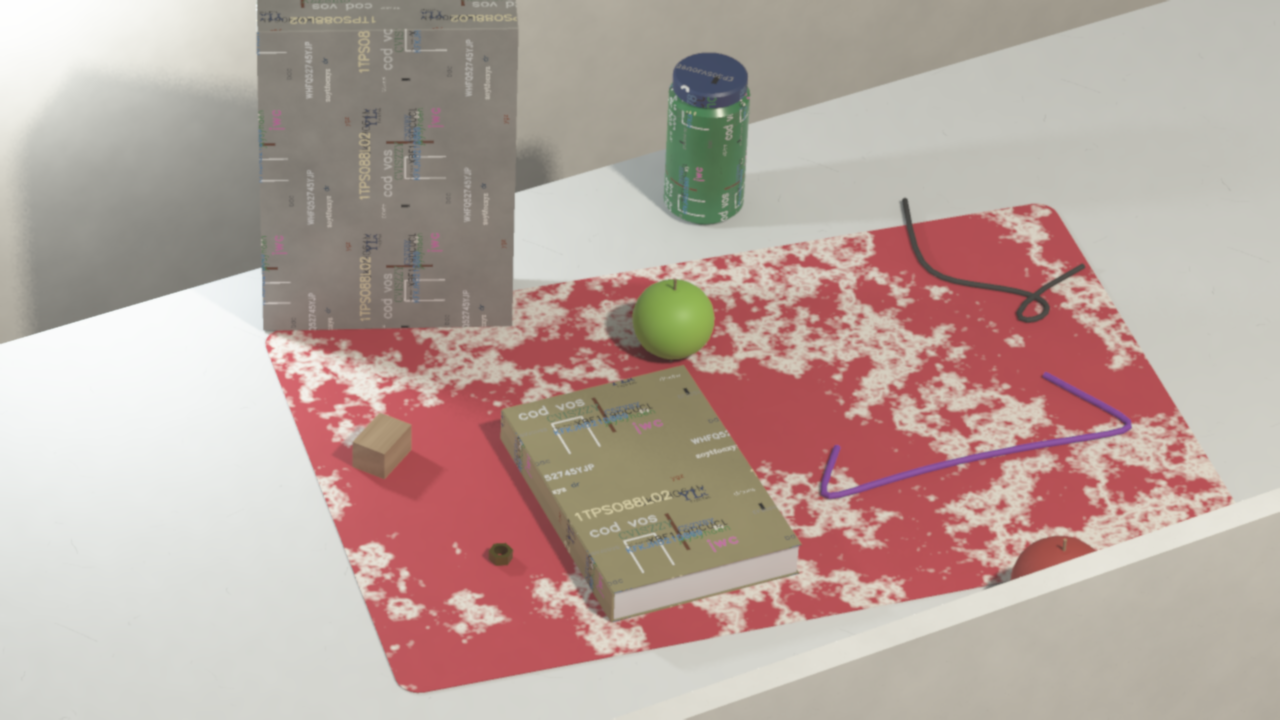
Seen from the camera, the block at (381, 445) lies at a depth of 3.5 m.
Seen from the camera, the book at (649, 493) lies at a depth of 3.5 m.
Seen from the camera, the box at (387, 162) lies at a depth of 3.5 m.
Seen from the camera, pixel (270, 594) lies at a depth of 3.4 m.
